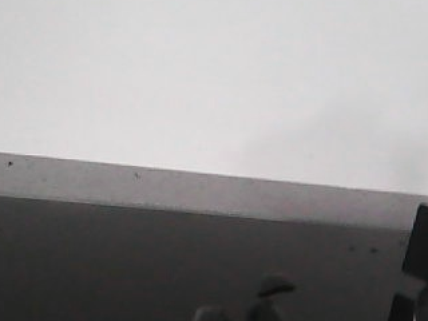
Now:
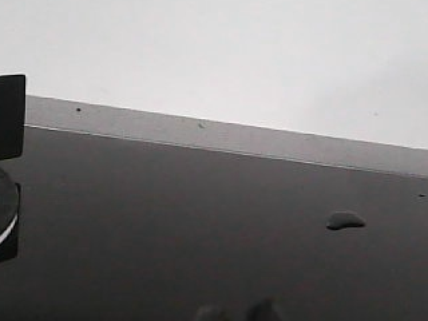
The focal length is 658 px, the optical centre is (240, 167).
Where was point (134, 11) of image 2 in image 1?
[64, 64]
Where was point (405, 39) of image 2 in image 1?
[336, 84]
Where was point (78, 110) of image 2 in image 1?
[9, 164]
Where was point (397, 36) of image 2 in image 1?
[328, 82]
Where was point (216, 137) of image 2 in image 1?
[151, 188]
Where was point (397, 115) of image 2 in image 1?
[331, 157]
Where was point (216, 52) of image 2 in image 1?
[149, 102]
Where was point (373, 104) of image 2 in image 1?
[307, 148]
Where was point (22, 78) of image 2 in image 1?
out of view
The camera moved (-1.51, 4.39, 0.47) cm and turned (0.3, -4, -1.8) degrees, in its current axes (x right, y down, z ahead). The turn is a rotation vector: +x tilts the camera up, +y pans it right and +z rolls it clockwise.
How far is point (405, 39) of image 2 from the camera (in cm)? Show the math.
Match in image 1: (336, 84)
Lens distortion: small
Without the rotation = (336, 84) rotated by (-0.3, 4, 1.8) degrees = (386, 90)
Shift in y = 90 - 39 = 51 px
Pixels from centre = 90 - 167 = -77 px
Depth = (focal length * move down - pixels from centre * move ahead) / shift = (658 * 4.39 - (-77) * 0.47) / 51 = (2888.62 - (-36.19)) / 51 = 2924.81 / 51 = 57.3 cm
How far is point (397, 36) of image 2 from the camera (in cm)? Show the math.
Match in image 1: (328, 82)
Lens distortion: small
Without the rotation = (328, 82) rotated by (-0.3, 4, 1.8) degrees = (378, 88)
Shift in y = 88 - 36 = 52 px
Pixels from centre = 88 - 167 = -79 px
Depth = (focal length * move down - pixels from centre * move ahead) / shift = (658 * 4.39 - (-79) * 0.47) / 52 = (2888.62 - (-37.13)) / 52 = 2925.75 / 52 = 56.3 cm
